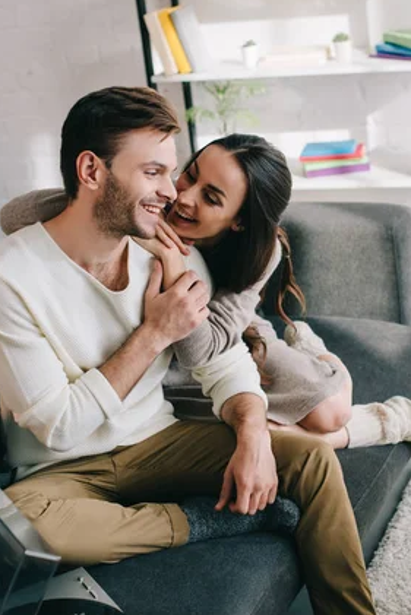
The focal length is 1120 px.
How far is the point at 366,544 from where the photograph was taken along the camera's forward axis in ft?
8.30

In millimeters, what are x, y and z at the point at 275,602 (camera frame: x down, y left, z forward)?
(498, -118, 1871)

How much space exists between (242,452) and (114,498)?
277 millimetres

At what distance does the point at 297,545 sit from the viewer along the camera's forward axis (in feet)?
6.52

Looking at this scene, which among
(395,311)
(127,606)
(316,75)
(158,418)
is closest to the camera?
(127,606)

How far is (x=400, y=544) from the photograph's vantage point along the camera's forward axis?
2.47m

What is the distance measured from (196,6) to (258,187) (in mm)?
1902

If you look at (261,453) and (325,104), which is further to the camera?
(325,104)

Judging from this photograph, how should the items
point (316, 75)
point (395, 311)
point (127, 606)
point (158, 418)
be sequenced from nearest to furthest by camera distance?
point (127, 606)
point (158, 418)
point (395, 311)
point (316, 75)

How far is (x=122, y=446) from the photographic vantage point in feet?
6.99

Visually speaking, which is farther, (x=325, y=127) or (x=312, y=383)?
(x=325, y=127)

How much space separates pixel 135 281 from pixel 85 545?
0.53 meters

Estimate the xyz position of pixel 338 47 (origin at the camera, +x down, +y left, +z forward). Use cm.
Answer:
(-86, -44, 371)

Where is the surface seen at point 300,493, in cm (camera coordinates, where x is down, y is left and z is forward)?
(33, -17, 200)

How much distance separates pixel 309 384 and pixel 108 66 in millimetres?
2175

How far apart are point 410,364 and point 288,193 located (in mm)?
541

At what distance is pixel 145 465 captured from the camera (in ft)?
6.96

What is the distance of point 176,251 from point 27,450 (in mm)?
482

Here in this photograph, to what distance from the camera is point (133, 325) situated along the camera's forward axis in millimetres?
2110

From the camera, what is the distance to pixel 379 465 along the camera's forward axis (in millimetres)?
2263

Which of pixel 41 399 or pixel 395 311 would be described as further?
pixel 395 311

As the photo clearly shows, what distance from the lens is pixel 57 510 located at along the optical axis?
189 cm

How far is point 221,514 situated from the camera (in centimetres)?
199
